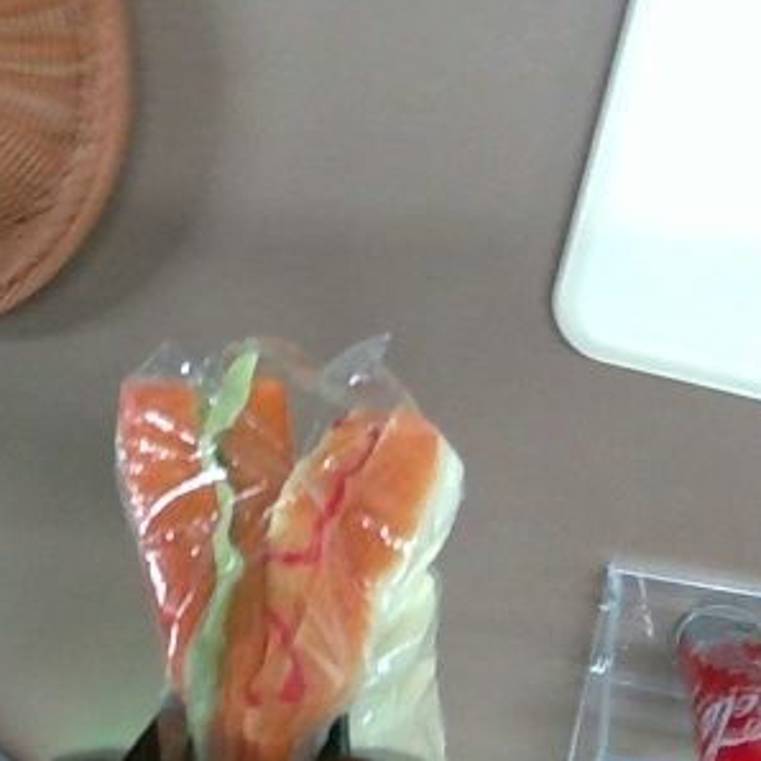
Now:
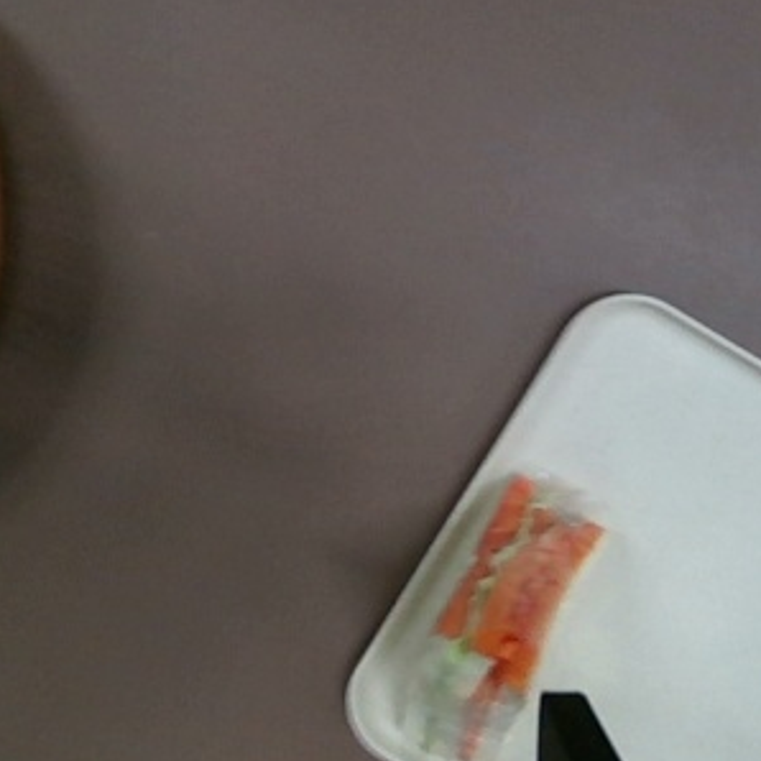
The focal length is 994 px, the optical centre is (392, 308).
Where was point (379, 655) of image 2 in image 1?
[574, 268]
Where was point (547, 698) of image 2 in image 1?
on the gripper
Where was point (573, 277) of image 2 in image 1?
out of view
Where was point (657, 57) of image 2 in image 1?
out of view
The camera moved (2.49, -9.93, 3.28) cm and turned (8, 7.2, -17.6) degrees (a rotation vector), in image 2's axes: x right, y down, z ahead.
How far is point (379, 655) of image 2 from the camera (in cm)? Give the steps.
In image 1: (574, 268)
Lens distortion: small
With the camera's turn undone = (574, 268) rotated by (-8, -7.2, 17.6) degrees = (432, 442)
Shift in y = 442 - 655 = -213 px
Pixels from centre = 442 - 308 = 134 px
Depth = (focal length × move down - pixels from centre × move ahead) / shift = (994 × (-9.93) - 134 × 3.28) / (-213) = (-9870.42 - 439.52) / (-213) = -10309.94 / (-213) = 48.4 cm
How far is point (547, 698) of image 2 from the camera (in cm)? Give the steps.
In image 1: it moves with the camera, so can't triangulate
Estimated depth ≈ 13.3 cm
